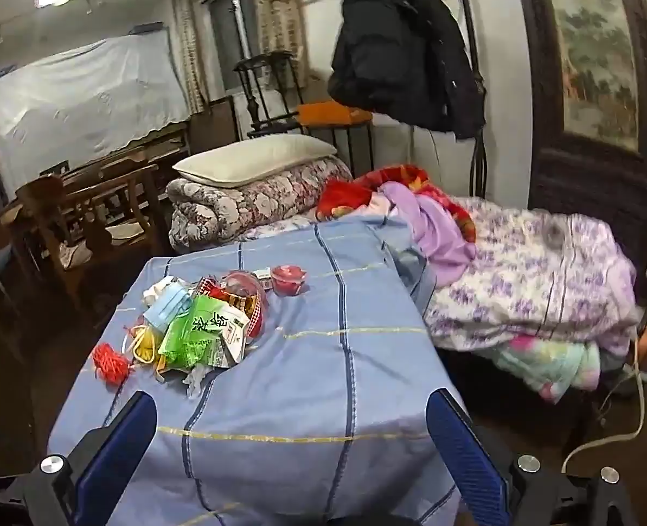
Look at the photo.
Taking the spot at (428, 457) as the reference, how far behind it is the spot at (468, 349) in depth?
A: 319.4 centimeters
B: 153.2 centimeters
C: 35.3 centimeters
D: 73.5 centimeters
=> C
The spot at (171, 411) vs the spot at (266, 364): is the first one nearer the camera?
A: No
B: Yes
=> B
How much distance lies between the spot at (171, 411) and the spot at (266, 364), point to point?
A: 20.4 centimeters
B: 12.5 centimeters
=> B
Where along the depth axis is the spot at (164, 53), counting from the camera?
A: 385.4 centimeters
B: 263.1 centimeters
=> B
